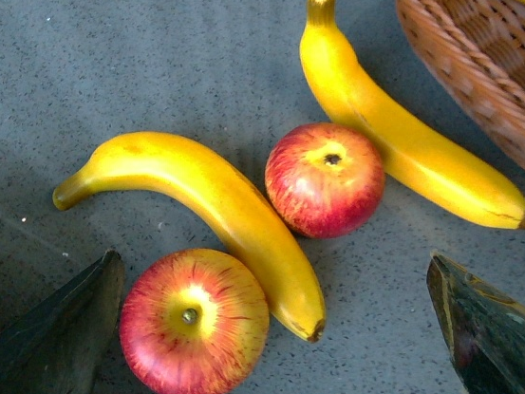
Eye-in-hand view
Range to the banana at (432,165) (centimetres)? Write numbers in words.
twenty-four centimetres
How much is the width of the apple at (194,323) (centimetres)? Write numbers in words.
seven centimetres
